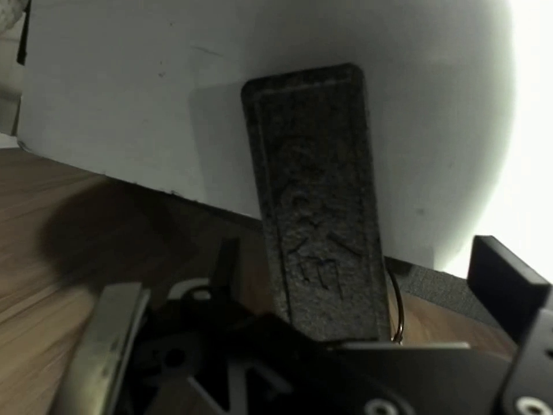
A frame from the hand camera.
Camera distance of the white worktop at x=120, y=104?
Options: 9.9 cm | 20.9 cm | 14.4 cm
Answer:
20.9 cm
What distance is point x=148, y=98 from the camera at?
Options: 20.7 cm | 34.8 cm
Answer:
20.7 cm
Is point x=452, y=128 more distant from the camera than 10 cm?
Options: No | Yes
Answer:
Yes
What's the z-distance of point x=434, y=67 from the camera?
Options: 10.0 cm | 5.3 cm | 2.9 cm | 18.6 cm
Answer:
18.6 cm
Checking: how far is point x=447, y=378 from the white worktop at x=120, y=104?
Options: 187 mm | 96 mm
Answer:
187 mm
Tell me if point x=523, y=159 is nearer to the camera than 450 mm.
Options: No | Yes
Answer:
Yes
